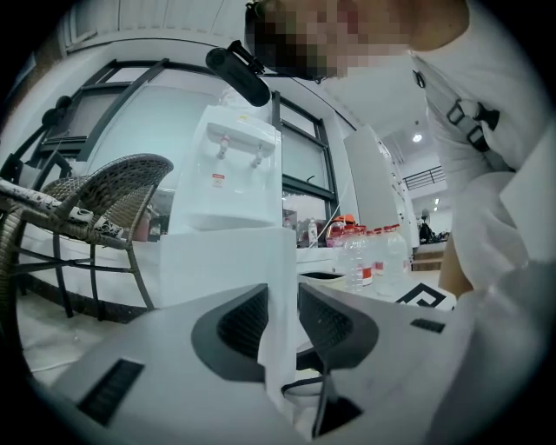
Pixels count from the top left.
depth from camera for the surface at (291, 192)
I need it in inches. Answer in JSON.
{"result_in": 54.9}
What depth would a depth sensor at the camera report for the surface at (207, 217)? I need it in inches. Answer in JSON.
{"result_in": 10.5}
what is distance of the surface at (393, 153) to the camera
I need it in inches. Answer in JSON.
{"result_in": 99.1}
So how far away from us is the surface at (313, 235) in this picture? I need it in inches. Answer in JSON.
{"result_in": 38.4}
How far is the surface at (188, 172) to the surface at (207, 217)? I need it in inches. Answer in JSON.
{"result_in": 5.2}
